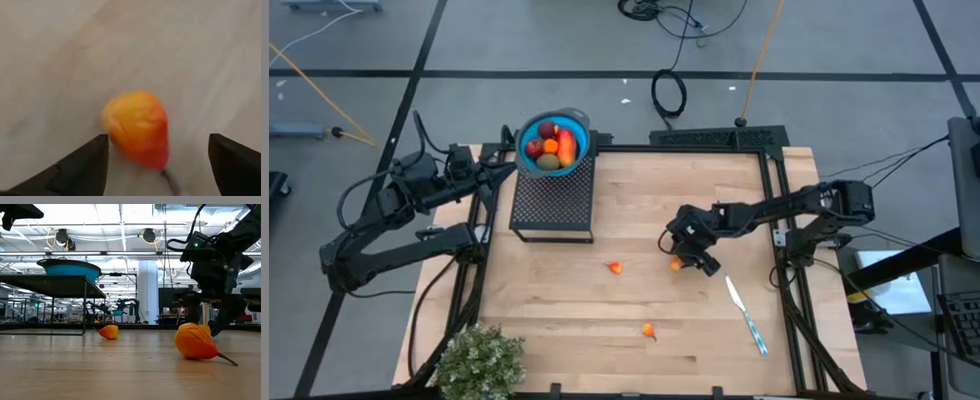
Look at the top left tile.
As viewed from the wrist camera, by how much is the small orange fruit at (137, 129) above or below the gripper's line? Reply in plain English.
Jog 0.8 cm up.
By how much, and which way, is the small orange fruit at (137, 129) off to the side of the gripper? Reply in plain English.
Maybe 0.9 cm to the left.
